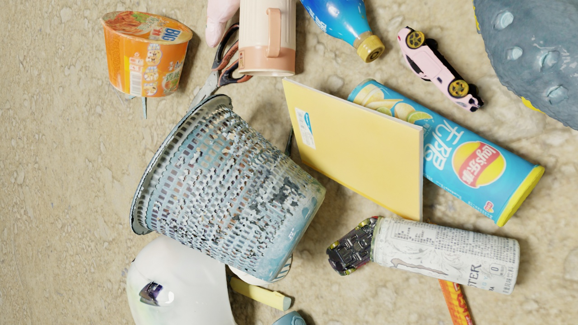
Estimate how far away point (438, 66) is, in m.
0.44
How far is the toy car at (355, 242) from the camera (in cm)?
56.1
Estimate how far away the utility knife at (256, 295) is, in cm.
71.6
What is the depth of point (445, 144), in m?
0.42
